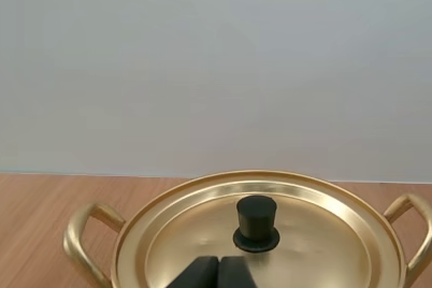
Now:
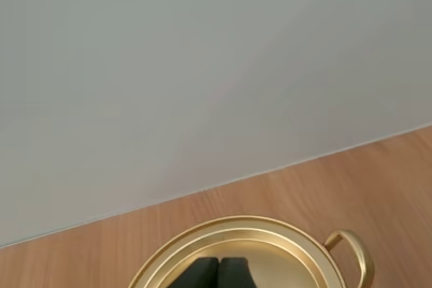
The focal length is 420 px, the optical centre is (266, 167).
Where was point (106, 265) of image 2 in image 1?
[131, 212]
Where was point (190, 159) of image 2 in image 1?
[252, 137]
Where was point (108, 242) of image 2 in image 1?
[140, 195]
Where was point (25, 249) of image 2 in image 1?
[58, 180]
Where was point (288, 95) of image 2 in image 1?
[370, 95]
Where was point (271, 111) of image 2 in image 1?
[348, 108]
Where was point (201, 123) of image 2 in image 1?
[276, 97]
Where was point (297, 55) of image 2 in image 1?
[391, 52]
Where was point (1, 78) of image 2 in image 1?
out of view
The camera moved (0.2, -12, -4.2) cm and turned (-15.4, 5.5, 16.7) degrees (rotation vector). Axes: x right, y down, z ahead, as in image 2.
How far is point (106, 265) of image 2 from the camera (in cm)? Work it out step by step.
Match in image 1: (131, 212)
Lens distortion: small
With the camera's turn undone = (131, 212) rotated by (15.4, -5.5, -16.7) degrees = (89, 144)
Parallax in y = 144 − 265 = -121 px
Pixels from centre = 144 − 167 = -23 px
Depth = (focal length × move down − pixels from centre × move ahead) ÷ parallax = (420 × (-12) − (-23) × (-4.2)) ÷ (-121) = (-5040 − 96.6) ÷ (-121) = -5136.6 ÷ (-121) = 42.5 cm
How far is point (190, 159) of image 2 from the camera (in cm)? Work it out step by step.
Match in image 1: (252, 137)
Lens distortion: small
With the camera's turn undone = (252, 137) rotated by (15.4, -5.5, -16.7) degrees = (184, 31)
Parallax in y = 31 − 159 = -128 px
Pixels from centre = 31 − 167 = -136 px
Depth = (focal length × move down − pixels from centre × move ahead) ÷ parallax = (420 × (-12) − (-136) × (-4.2)) ÷ (-128) = (-5040 − 571.2) ÷ (-128) = -5611.2 ÷ (-128) = 43.8 cm
